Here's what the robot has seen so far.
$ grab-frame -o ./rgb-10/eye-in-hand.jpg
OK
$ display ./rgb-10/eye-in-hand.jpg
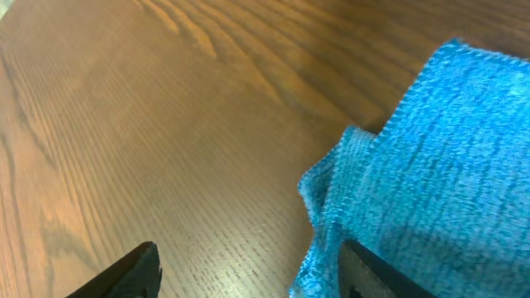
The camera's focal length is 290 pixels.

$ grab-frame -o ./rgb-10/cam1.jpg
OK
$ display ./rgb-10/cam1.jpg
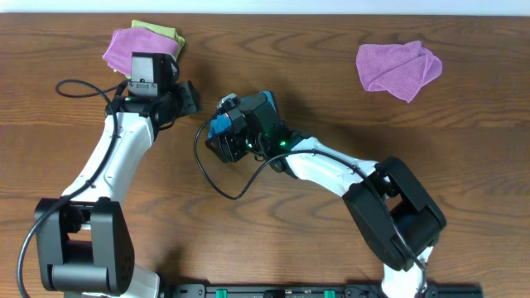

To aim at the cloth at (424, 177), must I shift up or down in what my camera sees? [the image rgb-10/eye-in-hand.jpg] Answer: Up, in its own frame.
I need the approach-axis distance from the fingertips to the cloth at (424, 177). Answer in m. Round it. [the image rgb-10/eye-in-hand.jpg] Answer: Roughly 0.02 meters.
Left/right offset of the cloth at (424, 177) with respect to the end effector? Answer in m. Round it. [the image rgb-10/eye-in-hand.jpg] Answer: Probably 0.07 meters right.
